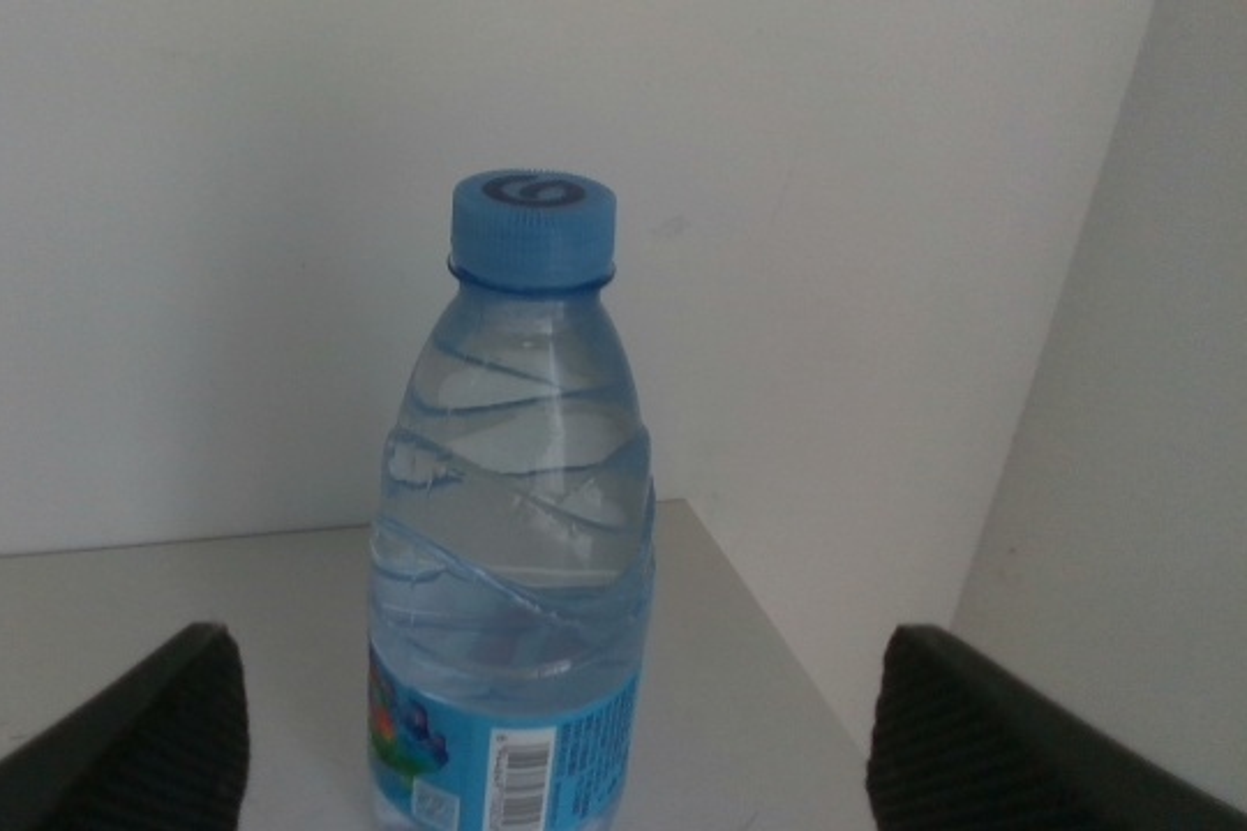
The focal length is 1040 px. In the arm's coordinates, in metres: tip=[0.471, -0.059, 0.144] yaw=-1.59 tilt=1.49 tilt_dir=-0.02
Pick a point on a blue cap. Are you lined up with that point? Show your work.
Blue cap: at (536, 227)
Where the gripper would land if lowered vertically: below the picture
Offset right in the picture ~ -0.004 m
Offset up in the picture ~ 0.097 m
Picture right, in the arm's axes = (cos(yaw), sin(yaw)) = (cos(-1.59), sin(-1.59)) = (-0.019, -1.000)
Picture up, in the arm's axes = (-sin(yaw), cos(yaw)) = (1.000, -0.019)
Move = offset right * picture right + offset up * picture up = -0.004 * (-0.019, -1.000) + 0.097 * (1.000, -0.019) = (0.097, 0.002) m
Goal = tip + move = (0.471, -0.059) + (0.097, 0.002) = (0.568, -0.057) m
Length of the move = sqrt(0.097**2 + 0.002**2) = 0.097 m
Lined up (within 0.02 m)? 0.097 >= 0.02, so no
